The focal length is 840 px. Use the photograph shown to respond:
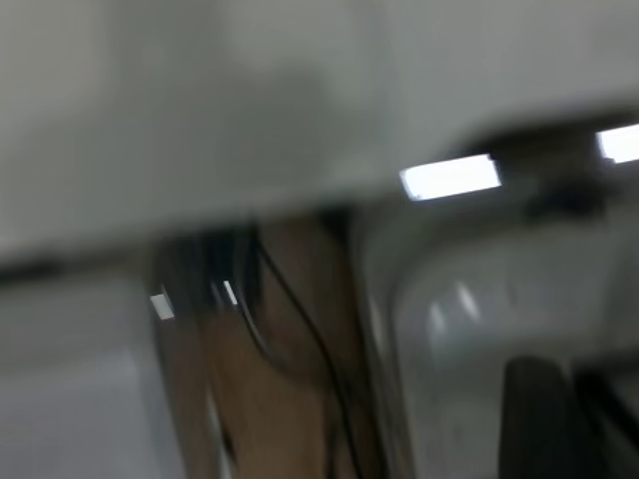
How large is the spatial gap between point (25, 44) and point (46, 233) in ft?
0.27

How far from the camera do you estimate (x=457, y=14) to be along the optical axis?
1.251ft

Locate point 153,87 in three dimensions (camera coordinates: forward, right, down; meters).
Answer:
(0.373, -0.072, -0.066)

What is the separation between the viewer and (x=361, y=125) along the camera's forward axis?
0.39m

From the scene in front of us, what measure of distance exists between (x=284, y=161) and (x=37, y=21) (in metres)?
0.12

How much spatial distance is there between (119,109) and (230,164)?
2.11 inches

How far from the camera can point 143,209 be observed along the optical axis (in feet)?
1.28

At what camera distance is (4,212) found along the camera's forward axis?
383 mm

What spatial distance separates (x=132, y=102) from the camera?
1.226 ft

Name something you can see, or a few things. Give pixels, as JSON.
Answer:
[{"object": "white box", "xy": [514, 339]}]

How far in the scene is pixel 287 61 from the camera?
377 millimetres

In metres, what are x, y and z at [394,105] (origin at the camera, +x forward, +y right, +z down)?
(0.391, 0.035, -0.063)

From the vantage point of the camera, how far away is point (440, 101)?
394mm

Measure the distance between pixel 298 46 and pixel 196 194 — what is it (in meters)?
0.08

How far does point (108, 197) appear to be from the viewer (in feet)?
1.27
